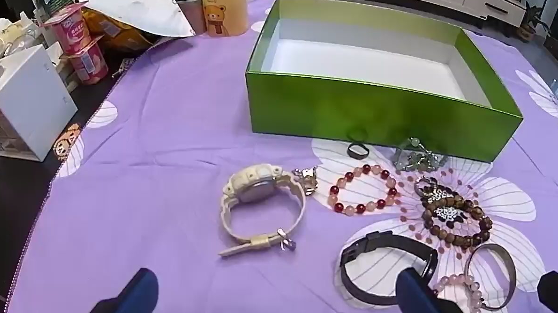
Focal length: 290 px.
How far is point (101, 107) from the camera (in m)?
0.324
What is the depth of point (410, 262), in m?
0.209
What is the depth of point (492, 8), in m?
1.336
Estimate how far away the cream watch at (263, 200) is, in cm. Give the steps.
True size ≈ 6.2 cm
Opposite edges: (262, 248), (264, 164)
Apparent size = sqrt((264 - 262)^2 + (248 - 164)^2) = 84 px
Distance from the camera = focal length * true size / apparent size = 290 * 6.2 / 84 = 21.4 cm
